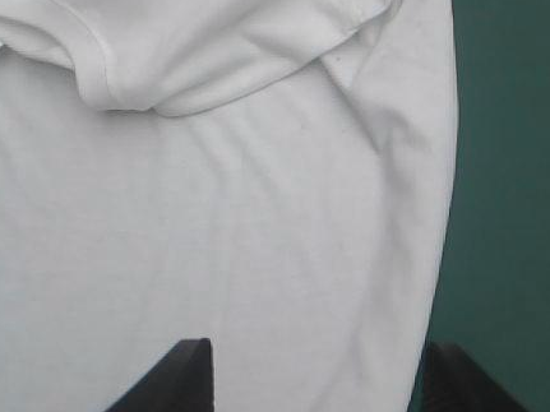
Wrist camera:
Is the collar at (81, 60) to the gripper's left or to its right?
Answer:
left
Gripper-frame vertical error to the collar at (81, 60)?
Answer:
up 0.028 meters
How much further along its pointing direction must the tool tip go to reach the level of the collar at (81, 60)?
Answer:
roughly 0.286 meters
